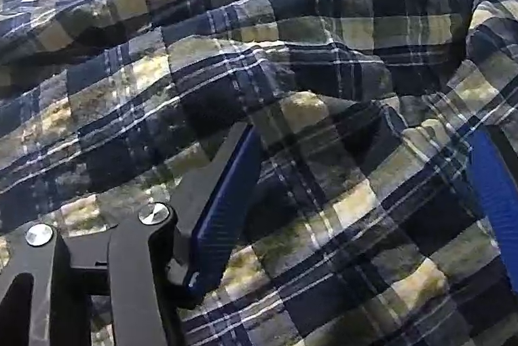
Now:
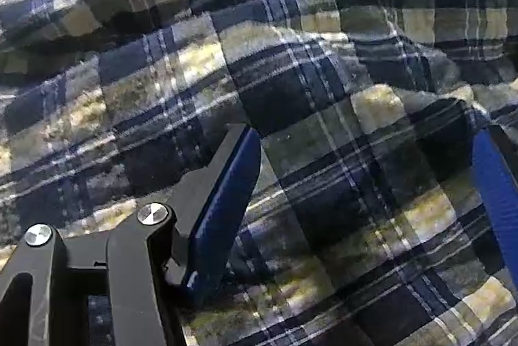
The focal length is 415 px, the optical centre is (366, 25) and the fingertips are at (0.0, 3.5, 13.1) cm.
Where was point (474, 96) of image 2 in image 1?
[399, 101]
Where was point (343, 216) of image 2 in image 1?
[274, 209]
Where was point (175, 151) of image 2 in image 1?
[128, 151]
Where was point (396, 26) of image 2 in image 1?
[333, 34]
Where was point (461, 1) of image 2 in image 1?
[401, 8]
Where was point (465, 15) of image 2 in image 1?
[406, 22]
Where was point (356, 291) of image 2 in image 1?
[291, 280]
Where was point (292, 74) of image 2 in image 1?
[227, 81]
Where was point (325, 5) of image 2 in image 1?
[264, 16]
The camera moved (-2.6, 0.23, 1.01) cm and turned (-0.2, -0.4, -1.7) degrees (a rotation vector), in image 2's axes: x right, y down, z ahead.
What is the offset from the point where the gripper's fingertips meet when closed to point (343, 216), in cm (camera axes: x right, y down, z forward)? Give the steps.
Match in image 1: (274, 209)
Lens distortion: too large to triangulate
Estimated depth: about 12.1 cm
Right of the camera: about -0.7 cm
Down from the camera: about 6.0 cm
Offset = (right, down, depth) - fingertips = (-0.7, 6.0, 12.1) - (0.0, 3.5, 13.1) = (-0.7, 2.5, -1.0) cm
Is that point where the fingertips would close? no
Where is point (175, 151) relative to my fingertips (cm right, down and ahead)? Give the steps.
Match in image 1: (128, 151)
Lens distortion: too large to triangulate
Estimated depth: about 12.3 cm
Right of the camera: about -6.3 cm
Down from the camera: about 4.2 cm
Offset = (right, down, depth) - fingertips = (-6.3, 4.2, 12.3) - (0.0, 3.5, 13.1) = (-6.3, 0.7, -0.8) cm
Is that point where the fingertips would close? no
